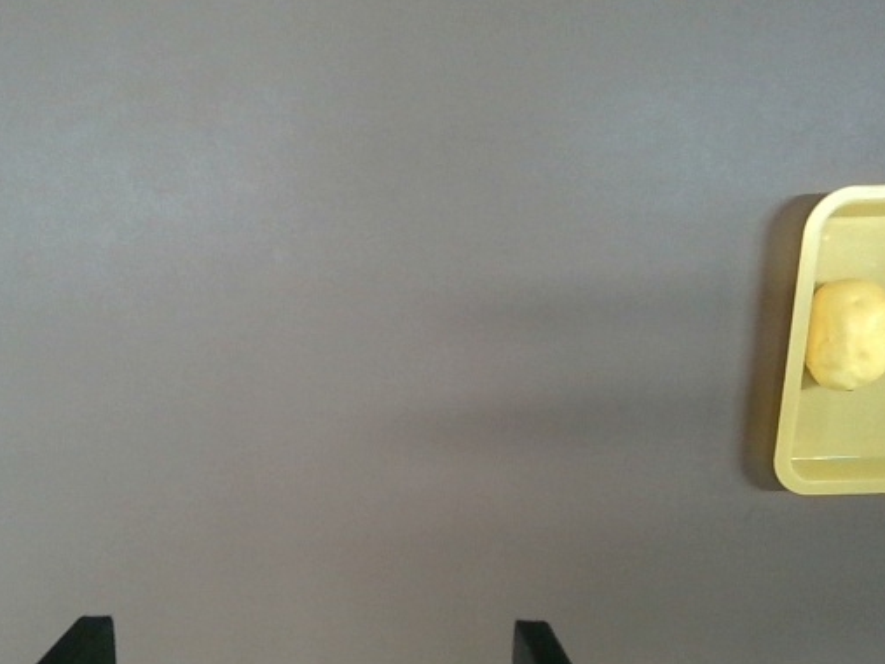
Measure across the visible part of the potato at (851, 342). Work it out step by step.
True size ≈ 9.2 cm
Opposite edges: (845, 390), (860, 280)
Size in pixels = √((860 - 845)² + (390 - 280)²) = 111 px
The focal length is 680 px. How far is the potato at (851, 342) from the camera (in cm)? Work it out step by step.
Distance = focal length · true size / size in pixels = 680 · 9.2 / 111 = 56.4 cm
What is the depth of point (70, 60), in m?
0.533
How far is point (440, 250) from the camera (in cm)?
56.6
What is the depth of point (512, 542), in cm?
62.7
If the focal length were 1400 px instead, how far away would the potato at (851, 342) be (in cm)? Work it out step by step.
Distance = focal length · true size / size in pixels = 1400 · 9.2 / 111 = 116.0 cm
